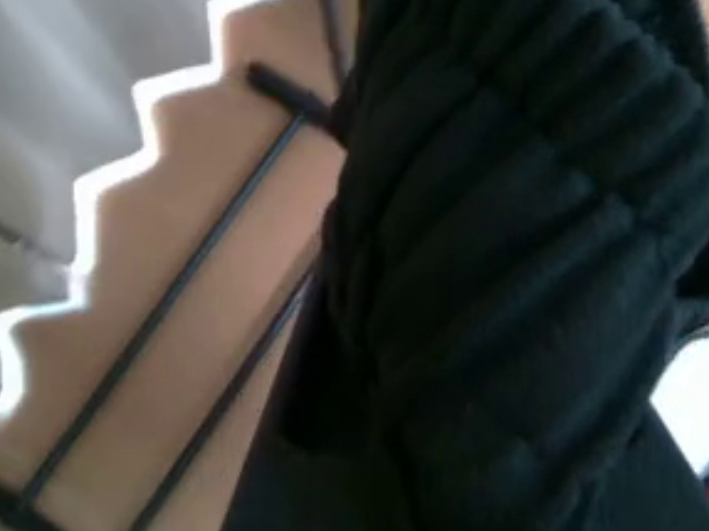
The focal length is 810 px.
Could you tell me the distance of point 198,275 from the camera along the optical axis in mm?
1309

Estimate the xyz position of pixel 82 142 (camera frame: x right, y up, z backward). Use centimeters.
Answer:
(-41.1, 18.9, -123.3)

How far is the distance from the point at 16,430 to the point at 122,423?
0.555ft

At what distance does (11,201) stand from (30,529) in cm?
48.7

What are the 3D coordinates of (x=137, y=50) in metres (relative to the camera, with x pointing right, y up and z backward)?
(-0.336, 0.335, -1.257)

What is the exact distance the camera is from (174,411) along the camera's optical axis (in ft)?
4.118

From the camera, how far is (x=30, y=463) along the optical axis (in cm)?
125.3

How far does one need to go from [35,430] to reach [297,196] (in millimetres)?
550

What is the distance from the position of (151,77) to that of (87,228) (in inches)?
10.62

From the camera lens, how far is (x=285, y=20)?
1422 millimetres

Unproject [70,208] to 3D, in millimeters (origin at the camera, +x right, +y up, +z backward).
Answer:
(-450, 91, -1294)

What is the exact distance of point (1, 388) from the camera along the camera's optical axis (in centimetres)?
129.1

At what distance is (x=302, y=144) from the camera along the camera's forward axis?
1353 mm

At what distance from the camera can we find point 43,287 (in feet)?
4.163

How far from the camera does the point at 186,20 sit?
50.30 inches

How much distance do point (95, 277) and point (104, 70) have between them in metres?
0.343

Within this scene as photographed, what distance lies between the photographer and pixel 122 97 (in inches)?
49.14

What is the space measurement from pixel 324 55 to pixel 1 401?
77.6 centimetres
